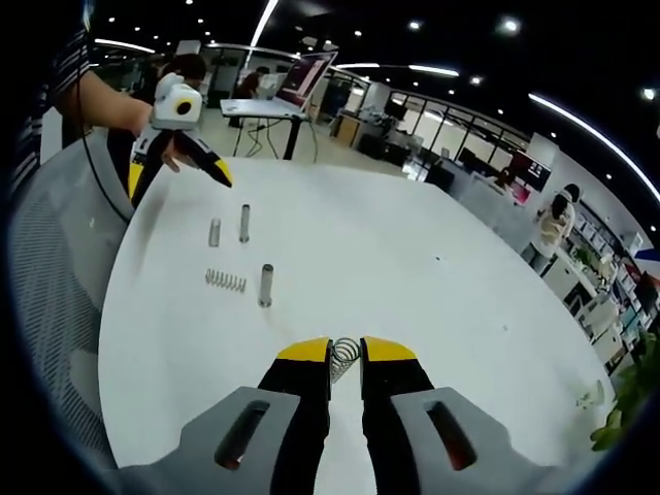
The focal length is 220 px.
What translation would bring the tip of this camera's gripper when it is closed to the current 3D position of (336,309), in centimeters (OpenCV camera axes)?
(-0.7, 2.0, 13.8)

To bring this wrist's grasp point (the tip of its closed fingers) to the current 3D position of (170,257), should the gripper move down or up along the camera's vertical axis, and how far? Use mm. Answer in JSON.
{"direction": "up", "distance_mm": 44}

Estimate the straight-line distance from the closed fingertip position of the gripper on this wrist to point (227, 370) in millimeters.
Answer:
127

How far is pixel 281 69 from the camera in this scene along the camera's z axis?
400.3 cm

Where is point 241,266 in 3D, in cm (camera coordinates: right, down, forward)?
(-12.9, 2.9, 26.9)

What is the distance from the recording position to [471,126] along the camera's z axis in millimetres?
4165

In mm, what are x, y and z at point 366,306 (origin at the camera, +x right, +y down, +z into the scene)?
(36, 83, 282)

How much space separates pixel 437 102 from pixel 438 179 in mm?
2338

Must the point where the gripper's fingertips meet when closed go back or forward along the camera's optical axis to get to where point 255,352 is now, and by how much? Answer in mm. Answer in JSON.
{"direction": "forward", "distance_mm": 60}

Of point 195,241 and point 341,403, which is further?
point 195,241

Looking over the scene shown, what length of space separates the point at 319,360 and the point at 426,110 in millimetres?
6282

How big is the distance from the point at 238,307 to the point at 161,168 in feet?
1.570

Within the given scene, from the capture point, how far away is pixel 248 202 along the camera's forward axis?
397 millimetres

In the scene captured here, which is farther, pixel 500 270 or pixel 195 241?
pixel 500 270

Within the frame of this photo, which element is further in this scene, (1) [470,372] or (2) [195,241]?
(2) [195,241]

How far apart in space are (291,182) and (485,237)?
727mm

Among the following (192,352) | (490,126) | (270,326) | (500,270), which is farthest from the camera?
(490,126)

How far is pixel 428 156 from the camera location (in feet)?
15.952

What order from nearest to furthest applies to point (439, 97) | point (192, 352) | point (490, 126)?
point (192, 352)
point (490, 126)
point (439, 97)

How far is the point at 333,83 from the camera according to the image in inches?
181.29

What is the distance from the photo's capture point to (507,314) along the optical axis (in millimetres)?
364

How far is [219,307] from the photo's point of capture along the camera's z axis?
0.689 feet

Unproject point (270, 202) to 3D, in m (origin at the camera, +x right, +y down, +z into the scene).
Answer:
(-0.139, -0.085, 0.422)

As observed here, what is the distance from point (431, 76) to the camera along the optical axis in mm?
3974

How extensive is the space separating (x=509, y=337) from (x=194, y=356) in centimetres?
50.2

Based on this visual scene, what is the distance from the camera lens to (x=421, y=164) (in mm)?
4977

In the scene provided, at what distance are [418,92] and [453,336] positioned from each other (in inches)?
249.48
